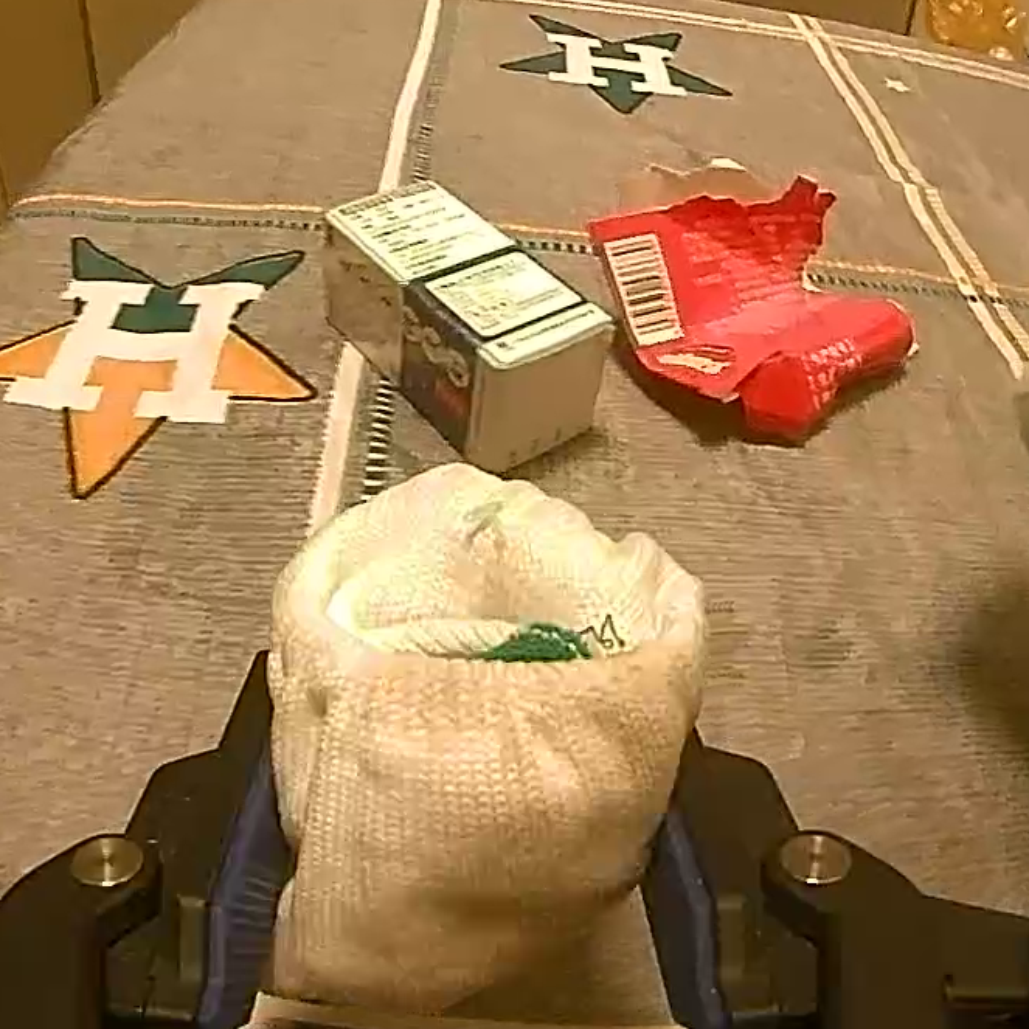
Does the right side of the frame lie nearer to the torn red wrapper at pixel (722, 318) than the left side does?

yes

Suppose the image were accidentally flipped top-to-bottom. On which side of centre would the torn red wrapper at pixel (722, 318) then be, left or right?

right

